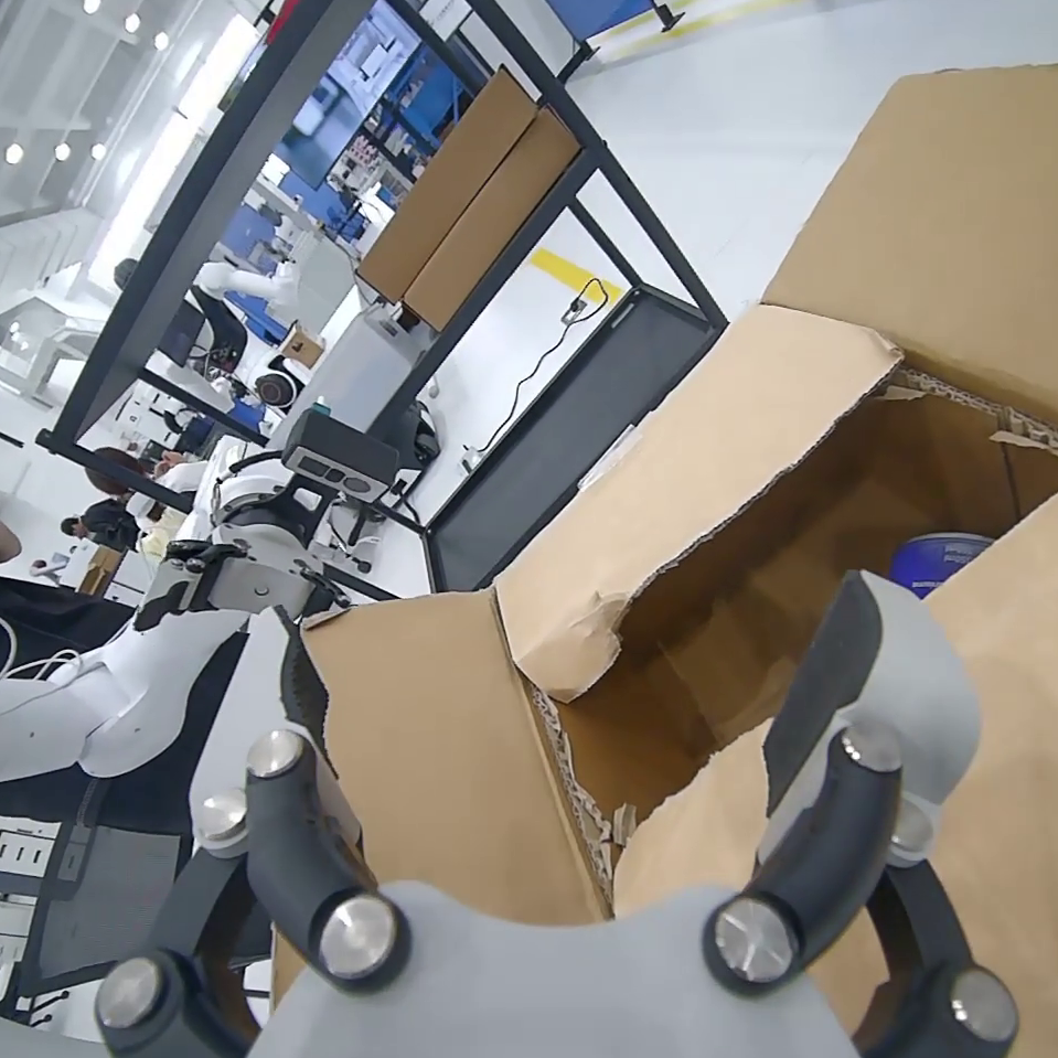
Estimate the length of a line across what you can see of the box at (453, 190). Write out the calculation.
Actual size ~ 6.4 cm
Edge pixels: (426, 170), (470, 202)
Size in pixels = sqrt((470 - 426)**2 + (202 - 170)**2) = 54 px
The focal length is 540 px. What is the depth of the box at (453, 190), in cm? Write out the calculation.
Distance = focal length * actual size / size in pixels = 540 * 6.4 / 54 = 64.0 cm
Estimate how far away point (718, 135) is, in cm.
171.1
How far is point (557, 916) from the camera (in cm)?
21.1
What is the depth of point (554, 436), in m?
0.998
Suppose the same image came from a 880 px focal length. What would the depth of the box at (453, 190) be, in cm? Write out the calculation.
Distance = focal length * actual size / size in pixels = 880 * 6.4 / 54 = 104.3 cm
